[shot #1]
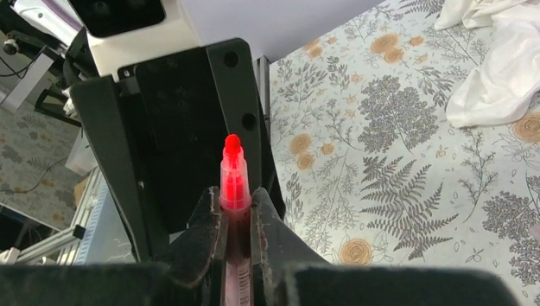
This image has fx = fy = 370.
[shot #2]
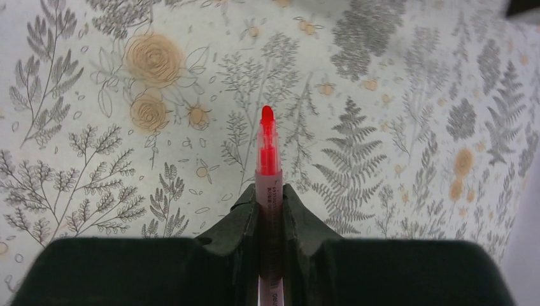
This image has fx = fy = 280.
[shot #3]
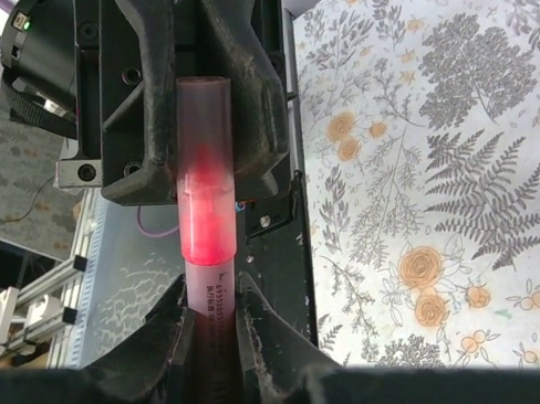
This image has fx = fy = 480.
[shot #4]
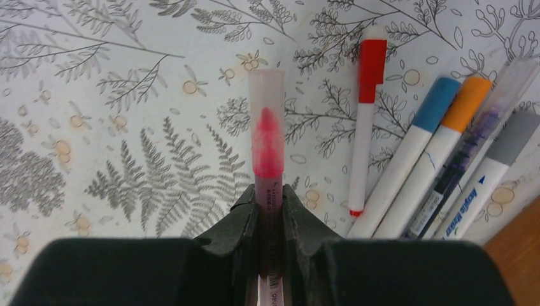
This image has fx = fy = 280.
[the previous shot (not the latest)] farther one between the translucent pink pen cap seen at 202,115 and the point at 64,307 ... The point at 64,307
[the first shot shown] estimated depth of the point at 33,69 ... 0.729 m
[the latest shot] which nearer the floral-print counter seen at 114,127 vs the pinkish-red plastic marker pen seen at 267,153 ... The pinkish-red plastic marker pen
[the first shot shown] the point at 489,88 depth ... 0.453 m
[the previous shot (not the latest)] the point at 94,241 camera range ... 0.909 m
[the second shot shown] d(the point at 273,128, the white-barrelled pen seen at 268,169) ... 0.016 m
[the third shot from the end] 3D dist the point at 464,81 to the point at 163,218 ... 0.408 m
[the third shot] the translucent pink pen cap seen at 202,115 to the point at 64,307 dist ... 0.835 m
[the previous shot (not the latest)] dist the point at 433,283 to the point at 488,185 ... 0.098 m
